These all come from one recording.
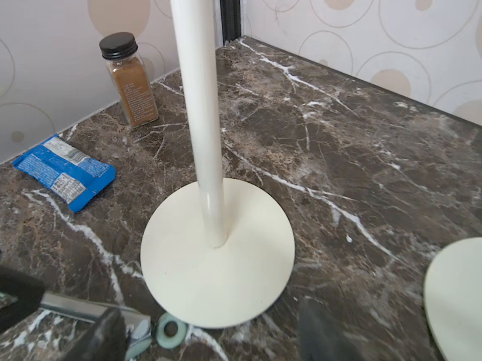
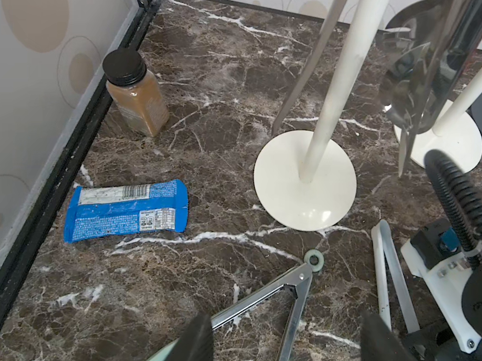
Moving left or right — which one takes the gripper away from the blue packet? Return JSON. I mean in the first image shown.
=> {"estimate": "right"}
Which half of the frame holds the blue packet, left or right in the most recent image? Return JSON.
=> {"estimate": "left"}
